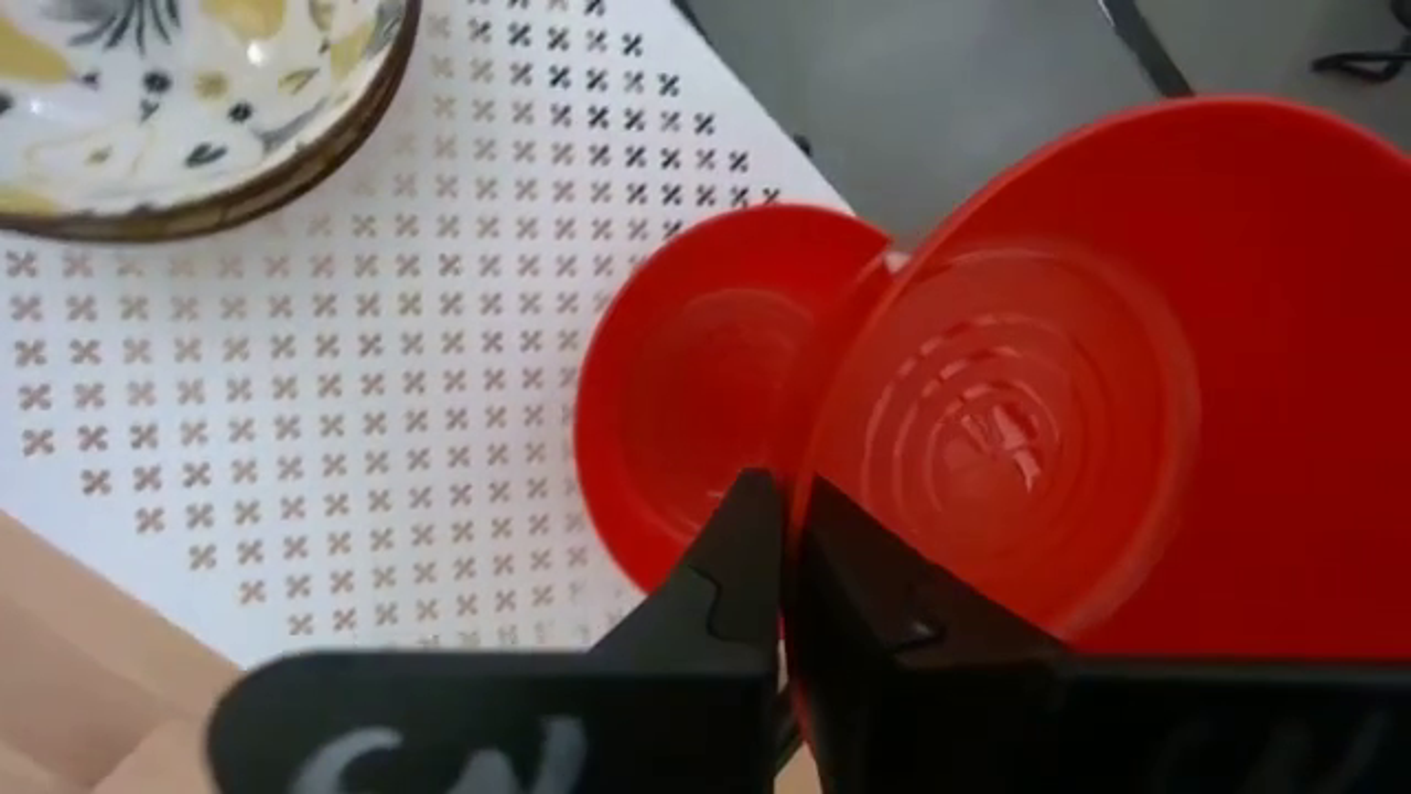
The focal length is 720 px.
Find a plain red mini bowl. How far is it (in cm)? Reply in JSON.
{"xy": [693, 387], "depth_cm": 21.8}
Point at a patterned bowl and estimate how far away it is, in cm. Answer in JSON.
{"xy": [188, 106], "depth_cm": 16.8}
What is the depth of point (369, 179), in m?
0.208
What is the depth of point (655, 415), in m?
0.214
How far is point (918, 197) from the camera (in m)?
1.467
